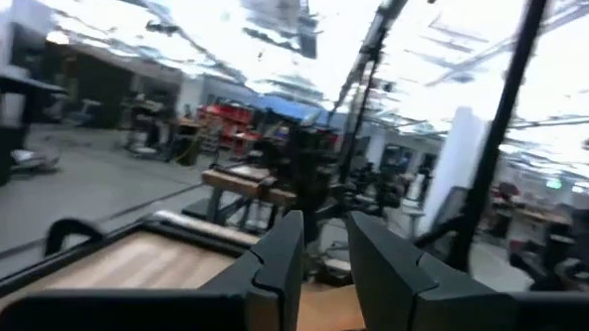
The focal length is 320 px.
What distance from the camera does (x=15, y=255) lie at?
2147 millimetres

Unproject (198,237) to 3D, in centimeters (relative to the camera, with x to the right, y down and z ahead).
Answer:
(-23.3, 17.5, 78.5)

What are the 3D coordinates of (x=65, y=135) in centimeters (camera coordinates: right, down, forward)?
(-375.2, -48.7, 531.8)

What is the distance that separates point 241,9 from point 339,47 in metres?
1.636

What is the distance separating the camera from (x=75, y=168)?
4.452 m

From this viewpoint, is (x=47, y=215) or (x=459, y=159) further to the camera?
(x=459, y=159)

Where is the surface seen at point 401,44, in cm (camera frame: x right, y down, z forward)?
(149.5, -169.5, 448.1)

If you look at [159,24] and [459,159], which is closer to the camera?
[459,159]

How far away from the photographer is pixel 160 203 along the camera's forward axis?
154.07 inches

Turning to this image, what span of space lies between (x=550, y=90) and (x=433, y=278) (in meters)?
5.370

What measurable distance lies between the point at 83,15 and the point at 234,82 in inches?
97.36

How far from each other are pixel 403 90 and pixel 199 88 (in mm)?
3454

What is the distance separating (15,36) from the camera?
380.1 cm

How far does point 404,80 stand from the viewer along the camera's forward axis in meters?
5.203

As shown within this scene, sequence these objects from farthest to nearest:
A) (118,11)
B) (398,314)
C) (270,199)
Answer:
1. (118,11)
2. (270,199)
3. (398,314)

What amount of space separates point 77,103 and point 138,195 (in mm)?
2478

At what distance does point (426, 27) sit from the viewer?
157.06 inches

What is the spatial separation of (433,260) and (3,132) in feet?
13.321

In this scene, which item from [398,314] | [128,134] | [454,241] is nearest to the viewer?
[398,314]

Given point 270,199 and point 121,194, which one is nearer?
point 270,199

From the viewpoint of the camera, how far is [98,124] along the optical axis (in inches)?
213.98

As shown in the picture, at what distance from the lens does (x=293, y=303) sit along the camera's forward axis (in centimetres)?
6.9

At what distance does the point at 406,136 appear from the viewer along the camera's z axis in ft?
17.287
